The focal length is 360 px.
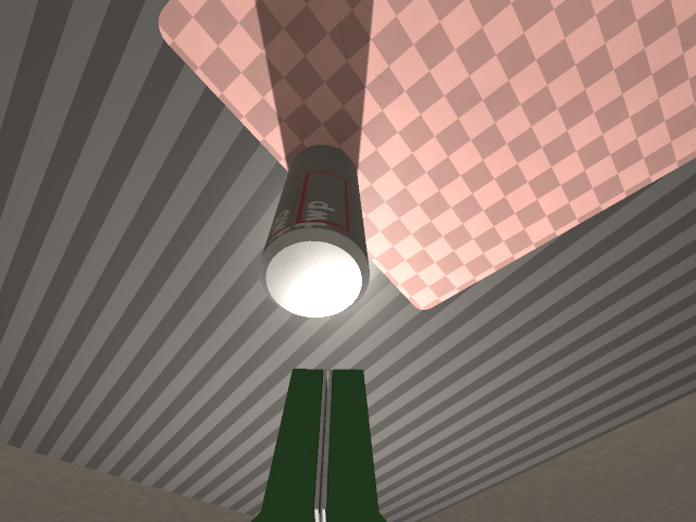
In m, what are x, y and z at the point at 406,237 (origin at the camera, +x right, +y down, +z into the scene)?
(0.051, -0.020, 0.312)

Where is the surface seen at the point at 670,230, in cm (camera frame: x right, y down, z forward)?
(28.3, -2.7, 31.5)

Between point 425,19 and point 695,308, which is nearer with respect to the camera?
point 425,19

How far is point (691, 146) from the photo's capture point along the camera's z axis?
273 millimetres

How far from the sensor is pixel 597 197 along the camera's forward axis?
0.295m

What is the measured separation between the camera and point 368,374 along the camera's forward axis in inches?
16.31

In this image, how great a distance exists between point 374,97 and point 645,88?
189 mm

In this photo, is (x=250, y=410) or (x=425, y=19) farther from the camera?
(x=250, y=410)

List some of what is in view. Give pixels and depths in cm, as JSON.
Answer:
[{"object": "can", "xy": [317, 237], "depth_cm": 15.6}]

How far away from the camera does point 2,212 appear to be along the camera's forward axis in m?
0.289

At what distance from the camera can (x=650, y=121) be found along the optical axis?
26.2 cm

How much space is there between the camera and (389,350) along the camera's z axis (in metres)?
0.392

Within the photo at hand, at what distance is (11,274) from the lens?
12.74 inches

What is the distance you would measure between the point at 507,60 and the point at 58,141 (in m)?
0.320

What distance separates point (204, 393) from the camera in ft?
1.397

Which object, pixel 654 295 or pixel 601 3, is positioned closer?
pixel 601 3

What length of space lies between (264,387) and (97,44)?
35.3cm

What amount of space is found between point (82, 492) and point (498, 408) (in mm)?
2681
